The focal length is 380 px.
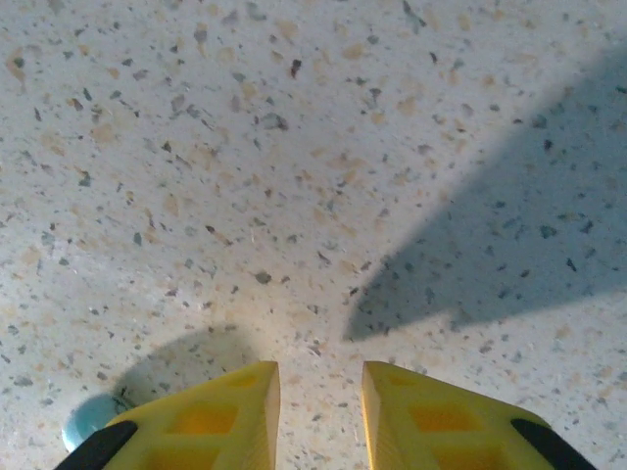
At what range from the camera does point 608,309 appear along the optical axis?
101 mm

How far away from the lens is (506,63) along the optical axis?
3.22 inches

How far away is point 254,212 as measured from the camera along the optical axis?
0.089 m

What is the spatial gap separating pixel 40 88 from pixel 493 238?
0.107 metres

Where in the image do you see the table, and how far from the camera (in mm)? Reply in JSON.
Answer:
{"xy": [294, 148], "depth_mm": 85}

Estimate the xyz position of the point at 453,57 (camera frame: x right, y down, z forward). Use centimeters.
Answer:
(2.9, -3.9, 8.1)

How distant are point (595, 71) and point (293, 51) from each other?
66 mm

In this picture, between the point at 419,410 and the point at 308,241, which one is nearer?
the point at 419,410

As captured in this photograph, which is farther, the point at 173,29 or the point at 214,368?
the point at 214,368

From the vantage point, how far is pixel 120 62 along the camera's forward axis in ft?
0.258

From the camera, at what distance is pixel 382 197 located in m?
0.090

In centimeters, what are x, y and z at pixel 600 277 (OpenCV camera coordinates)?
(7.4, 1.0, 9.8)

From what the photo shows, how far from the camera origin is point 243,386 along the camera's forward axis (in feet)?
0.252

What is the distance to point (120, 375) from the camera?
0.331 ft

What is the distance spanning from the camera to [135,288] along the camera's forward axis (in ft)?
0.307

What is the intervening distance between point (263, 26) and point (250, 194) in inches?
1.38

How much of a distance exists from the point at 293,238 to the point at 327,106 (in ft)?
0.102
